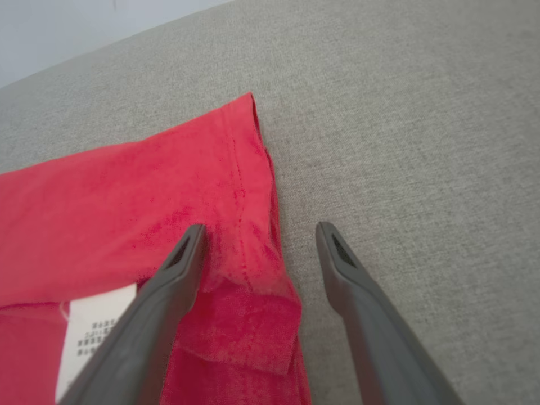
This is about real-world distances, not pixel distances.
How far is the spot at (7, 290) away from the spot at (32, 273)? 14 millimetres
How far away from the viewer does the spot at (436, 100) sit? 144 millimetres
The spot at (295, 171) closer than 60 millimetres to the lens? no
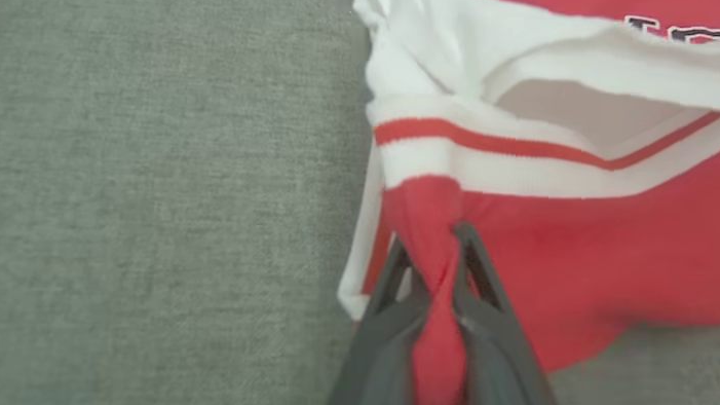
How far is the spot at (158, 154) away from the spot at (318, 363)? 68 millimetres
How far away from the viewer does the spot at (158, 154) sit? 133 millimetres
The spot at (692, 77) closer than 90 millimetres to the lens? no
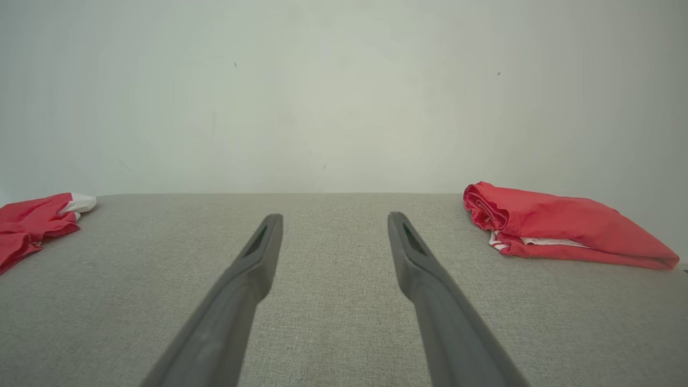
How far is the spot at (356, 253) away from the spot at (471, 232)? 159 millimetres
How far away from the viewer does the spot at (580, 33) sit? 479 millimetres
The spot at (356, 253) closer than 600 millimetres to the lens? yes
